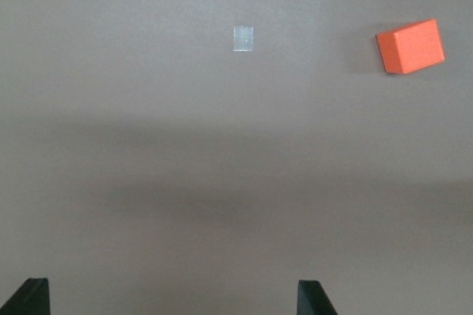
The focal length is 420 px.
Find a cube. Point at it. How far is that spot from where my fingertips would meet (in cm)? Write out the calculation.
Where the fingertips would meet: pixel (174, 289), depth ≈ 16.4 cm
Cube: pixel (409, 47), depth ≈ 47.0 cm
Forward = object depth − fingertip depth = 47.0 − 16.4 = 30.6 cm
Right of the fingertips ≈ 24.3 cm
Down from the fingertips ≈ -15.6 cm
Straight-line distance = √(forward² + right² + down²) = √(30.6² + 24.3² + (-15.6)²) = 42.1 cm
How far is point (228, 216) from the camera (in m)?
0.555
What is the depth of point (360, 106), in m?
0.531
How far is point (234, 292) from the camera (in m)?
0.573
